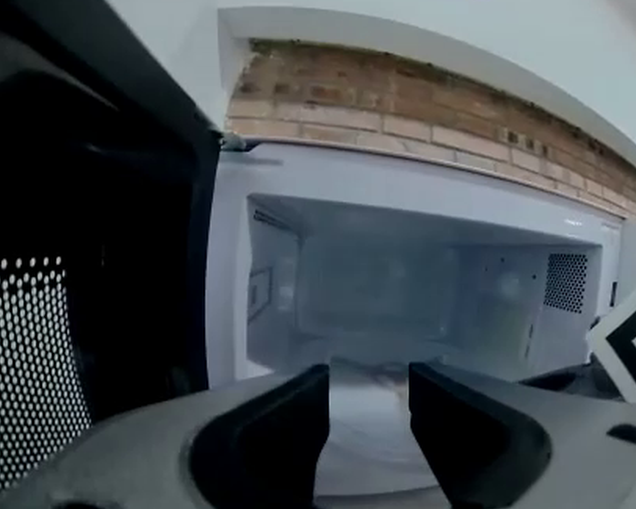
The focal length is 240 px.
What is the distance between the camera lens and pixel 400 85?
1.563ft

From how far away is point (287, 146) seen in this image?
0.12 meters

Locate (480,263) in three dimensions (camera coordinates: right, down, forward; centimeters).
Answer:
(24.1, 1.5, 30.1)

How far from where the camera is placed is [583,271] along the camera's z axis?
5.15 inches

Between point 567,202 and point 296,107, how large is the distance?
53.2 cm

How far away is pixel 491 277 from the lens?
0.27 metres

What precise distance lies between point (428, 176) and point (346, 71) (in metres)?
0.54

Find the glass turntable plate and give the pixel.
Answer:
(372,439)

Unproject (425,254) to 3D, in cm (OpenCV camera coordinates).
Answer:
(18.7, 0.0, 38.4)

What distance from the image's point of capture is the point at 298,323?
396 millimetres

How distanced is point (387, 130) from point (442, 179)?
44.1 centimetres

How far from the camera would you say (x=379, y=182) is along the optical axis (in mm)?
121

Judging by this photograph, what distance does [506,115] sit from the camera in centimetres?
46.3

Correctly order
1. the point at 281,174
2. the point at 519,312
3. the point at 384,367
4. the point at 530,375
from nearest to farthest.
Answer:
the point at 281,174 → the point at 530,375 → the point at 519,312 → the point at 384,367

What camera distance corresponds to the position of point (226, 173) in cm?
12.5

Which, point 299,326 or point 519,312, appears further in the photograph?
point 299,326

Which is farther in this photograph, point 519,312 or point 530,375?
point 519,312

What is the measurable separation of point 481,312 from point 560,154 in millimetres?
659
